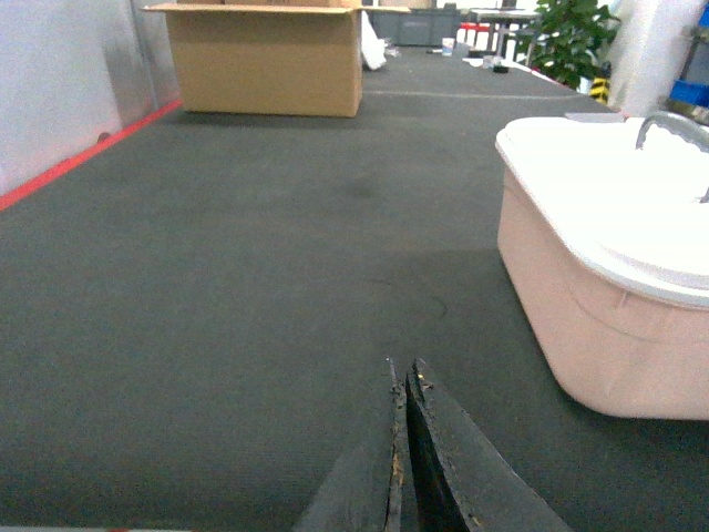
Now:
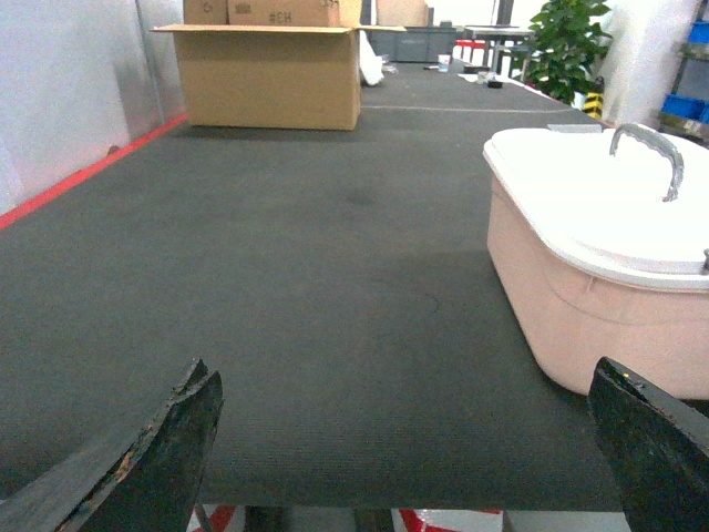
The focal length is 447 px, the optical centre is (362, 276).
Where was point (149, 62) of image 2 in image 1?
[140, 44]
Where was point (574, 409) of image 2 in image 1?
[595, 430]
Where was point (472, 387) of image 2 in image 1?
[483, 403]
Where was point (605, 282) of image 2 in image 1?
[639, 297]
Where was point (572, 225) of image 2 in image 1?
[602, 231]
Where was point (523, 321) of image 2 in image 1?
[538, 330]
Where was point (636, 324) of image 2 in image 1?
[672, 342]
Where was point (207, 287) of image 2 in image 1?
[198, 288]
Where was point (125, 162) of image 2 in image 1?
[115, 150]
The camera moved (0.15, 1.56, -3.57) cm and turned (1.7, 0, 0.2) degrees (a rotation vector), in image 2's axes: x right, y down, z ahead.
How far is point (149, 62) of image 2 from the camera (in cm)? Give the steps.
In image 1: (140, 44)
Lens distortion: small
Without the rotation = (140, 44) rotated by (-1.7, 0, -0.2) degrees = (142, 61)
Shift in x = 142 − 149 = -7 px, too small to triangulate
Estimated depth ≈ 117.7 cm
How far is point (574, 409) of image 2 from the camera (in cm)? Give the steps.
In image 1: (595, 430)
Lens distortion: small
Without the rotation = (595, 430) rotated by (-1.7, 0, -0.2) degrees = (598, 444)
Shift in y = 444 − 409 = 35 px
Pixels from centre = 444 − 276 = 168 px
Depth = (focal length × move down − pixels from centre × move ahead) / shift = (447 × 1.56 − 168 × (-3.57)) / 35 = (697.32 − (-599.76)) / 35 = 1297.08 / 35 = 37.1 cm
